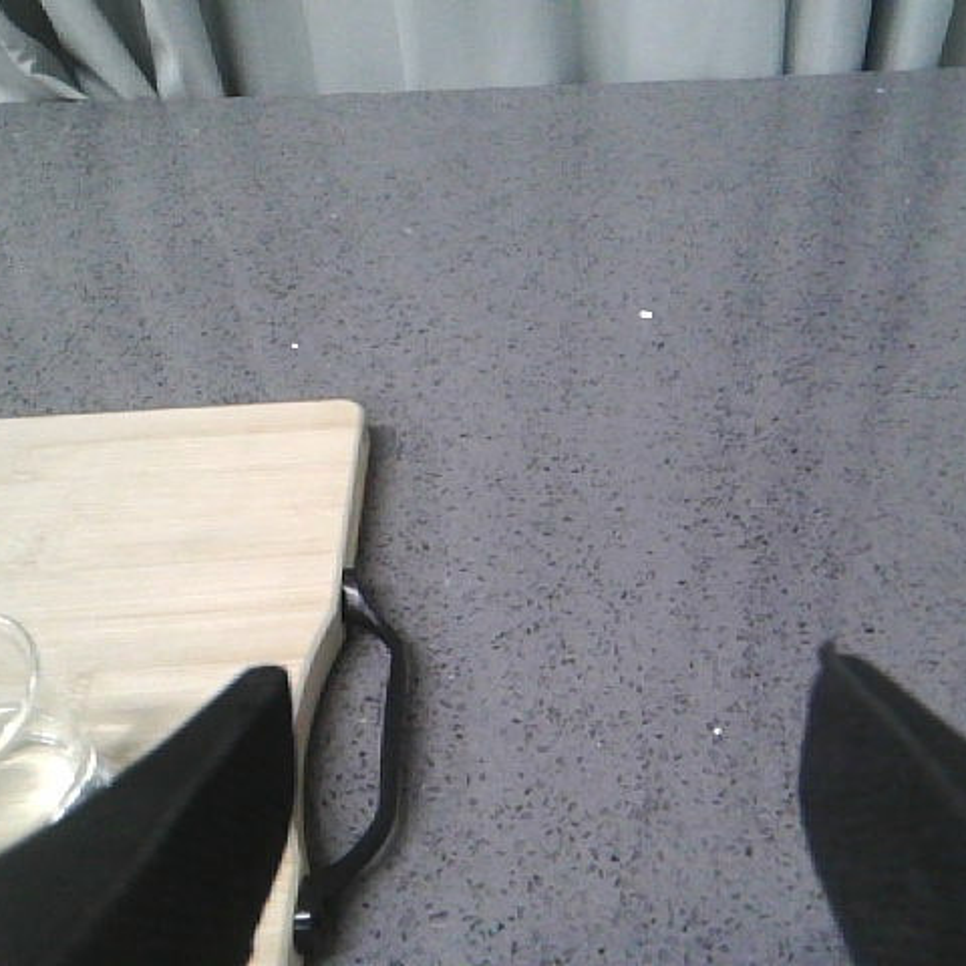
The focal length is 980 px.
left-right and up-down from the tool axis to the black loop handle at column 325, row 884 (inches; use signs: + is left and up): [+2, -4]
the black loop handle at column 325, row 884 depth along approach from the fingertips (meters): 0.09
